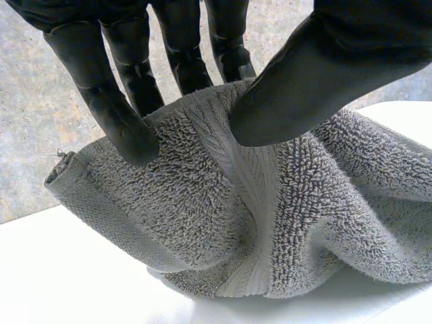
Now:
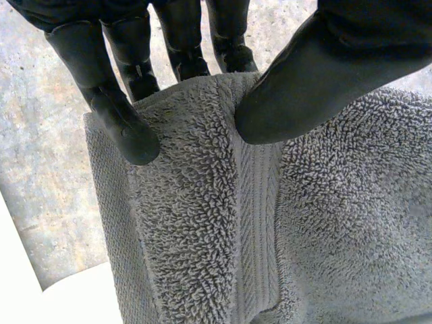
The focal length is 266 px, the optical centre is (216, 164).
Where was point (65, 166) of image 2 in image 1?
out of view
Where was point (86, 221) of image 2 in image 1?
[13, 169]
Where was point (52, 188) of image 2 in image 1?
out of view
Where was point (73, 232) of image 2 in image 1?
out of view
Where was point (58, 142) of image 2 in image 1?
out of view
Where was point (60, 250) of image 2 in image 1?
out of view
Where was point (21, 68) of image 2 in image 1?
out of view
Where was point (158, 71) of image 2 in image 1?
hidden
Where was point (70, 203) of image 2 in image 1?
out of view
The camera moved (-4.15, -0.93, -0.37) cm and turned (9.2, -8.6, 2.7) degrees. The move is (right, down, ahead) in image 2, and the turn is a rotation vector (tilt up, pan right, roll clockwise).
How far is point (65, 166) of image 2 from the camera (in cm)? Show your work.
Same point in image 1: out of view, so can't triangulate
Estimated depth ≈ 58.9 cm
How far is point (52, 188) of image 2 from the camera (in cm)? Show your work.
Same point in image 1: out of view, so can't triangulate
Estimated depth ≈ 58.7 cm
